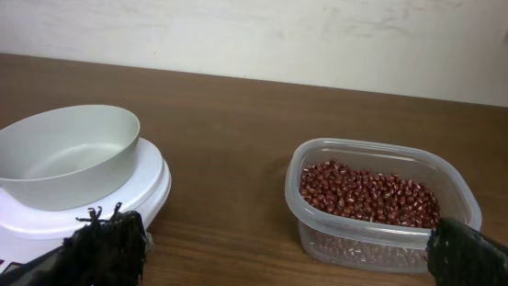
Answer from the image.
Q: Would turning the camera to the right make the bowl at column 68, row 147 drift toward the edge of the frame?
A: yes
Q: Which way should the bowl at column 68, row 147 be pushed to move it toward the middle of the photo, left or right?
A: right
Q: Would the scale at column 35, row 229 have to move rightward in the picture to reach its centre?
A: yes
